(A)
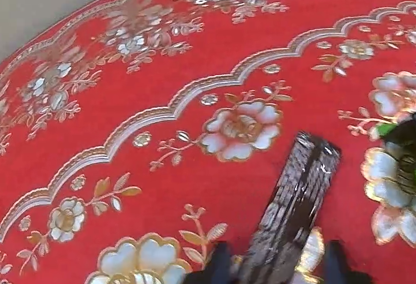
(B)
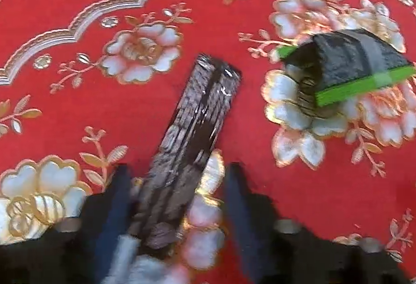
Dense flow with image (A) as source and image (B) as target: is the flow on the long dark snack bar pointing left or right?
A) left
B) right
A

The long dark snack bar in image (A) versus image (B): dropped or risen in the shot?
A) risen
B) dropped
B

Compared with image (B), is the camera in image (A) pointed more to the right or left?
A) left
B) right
A

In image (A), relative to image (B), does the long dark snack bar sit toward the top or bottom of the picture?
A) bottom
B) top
A

